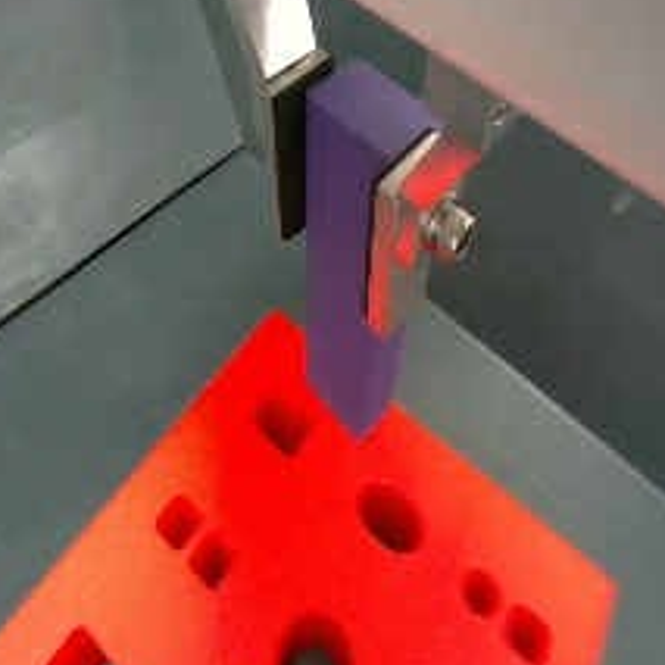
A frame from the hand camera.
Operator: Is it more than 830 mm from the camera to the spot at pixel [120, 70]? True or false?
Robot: false
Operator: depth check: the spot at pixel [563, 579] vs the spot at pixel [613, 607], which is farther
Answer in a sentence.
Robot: Given the spot at pixel [563, 579] and the spot at pixel [613, 607], the farther one from the lens is the spot at pixel [613, 607].
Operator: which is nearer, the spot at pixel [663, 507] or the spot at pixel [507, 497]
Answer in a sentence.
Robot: Between the spot at pixel [507, 497] and the spot at pixel [663, 507], the nearer to the camera turns out to be the spot at pixel [507, 497].
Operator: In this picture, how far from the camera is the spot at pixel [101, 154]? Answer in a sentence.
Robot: The spot at pixel [101, 154] is at a depth of 410 mm.
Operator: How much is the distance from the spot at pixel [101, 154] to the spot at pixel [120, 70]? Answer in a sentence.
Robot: Going straight from the spot at pixel [101, 154] to the spot at pixel [120, 70] covers 62 mm.
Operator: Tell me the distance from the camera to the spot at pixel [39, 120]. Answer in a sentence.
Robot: The spot at pixel [39, 120] sits 384 mm from the camera.
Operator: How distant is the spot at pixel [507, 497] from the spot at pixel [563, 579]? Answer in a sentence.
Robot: Measured in 3D, the distance from the spot at pixel [563, 579] to the spot at pixel [507, 497] is 40 mm.
